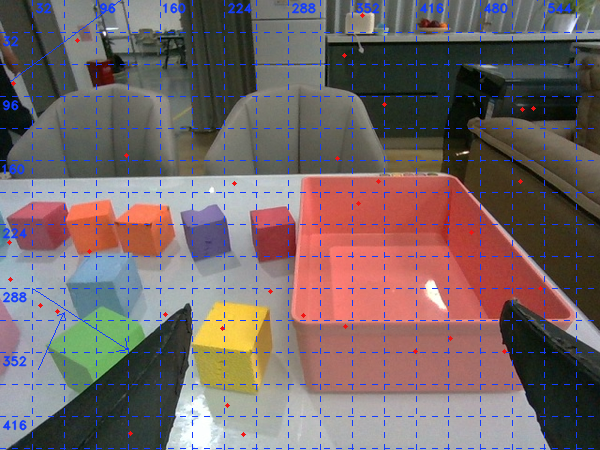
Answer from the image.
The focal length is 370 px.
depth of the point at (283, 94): 102.0 cm
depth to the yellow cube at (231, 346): 35.2 cm
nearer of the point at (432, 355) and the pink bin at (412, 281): the point at (432, 355)
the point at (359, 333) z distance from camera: 32.4 cm
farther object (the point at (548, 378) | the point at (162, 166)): the point at (162, 166)
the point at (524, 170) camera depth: 129.4 cm
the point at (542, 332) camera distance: 8.5 cm
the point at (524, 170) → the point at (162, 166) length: 119.0 cm
